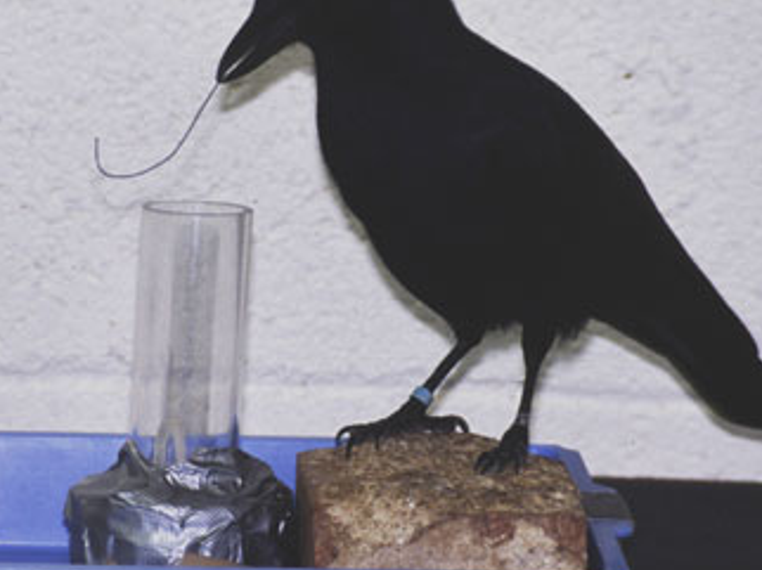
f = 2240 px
measured depth of the rough stone block at pixel (436, 509) (centimeters) = 97.5
farther-by the spot at pixel (327, 256) vs the spot at pixel (292, 512) (centimeters) = 22.9
distance the rough stone block at pixel (436, 509) to the clear glass tube at pixel (188, 327) (centimeters) = 16.4
the clear glass tube at pixel (188, 327) z-depth (centimeters) = 106.8
the spot at pixel (162, 533) compared to the spot at pixel (578, 48), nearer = spot at pixel (162, 533)
distance from the spot at pixel (292, 512) to the spot at pixel (578, 48) (centimeters) = 35.1
